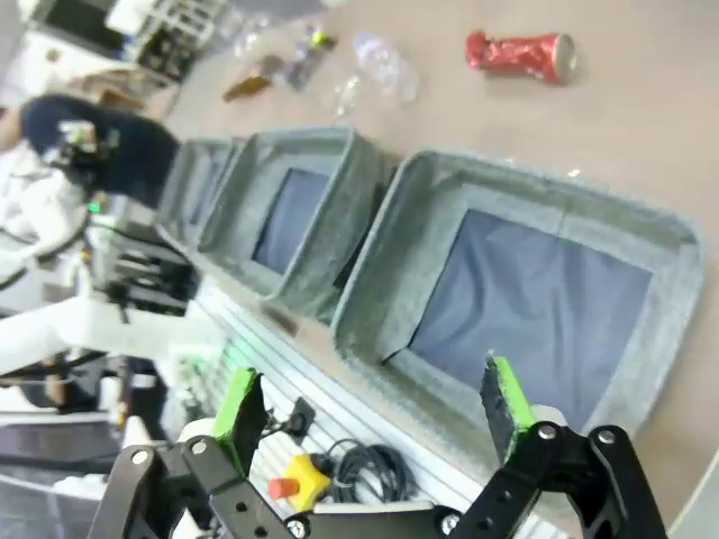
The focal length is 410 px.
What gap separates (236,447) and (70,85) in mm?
5221

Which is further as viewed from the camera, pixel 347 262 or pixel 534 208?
pixel 347 262

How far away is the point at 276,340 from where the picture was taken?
2.703 feet

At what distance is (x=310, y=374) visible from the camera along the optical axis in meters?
0.737

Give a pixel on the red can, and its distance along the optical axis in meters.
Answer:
(519, 53), 0.362 meters

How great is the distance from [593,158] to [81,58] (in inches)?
224.68

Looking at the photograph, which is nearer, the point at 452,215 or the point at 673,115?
the point at 673,115

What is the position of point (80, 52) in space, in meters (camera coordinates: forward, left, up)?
(3.765, 3.594, 2.894)

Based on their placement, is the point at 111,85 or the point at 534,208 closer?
the point at 534,208

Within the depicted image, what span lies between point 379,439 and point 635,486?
22.48 inches

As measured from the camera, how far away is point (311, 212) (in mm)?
598

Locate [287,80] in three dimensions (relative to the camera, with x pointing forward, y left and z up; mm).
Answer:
(752, 149, 400)

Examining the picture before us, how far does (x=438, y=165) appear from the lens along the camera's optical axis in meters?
0.388

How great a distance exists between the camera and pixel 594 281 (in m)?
0.313

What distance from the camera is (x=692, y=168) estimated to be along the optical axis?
26.5 centimetres

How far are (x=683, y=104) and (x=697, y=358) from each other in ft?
0.765

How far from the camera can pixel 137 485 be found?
0.256ft

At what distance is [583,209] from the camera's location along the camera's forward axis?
0.308 m
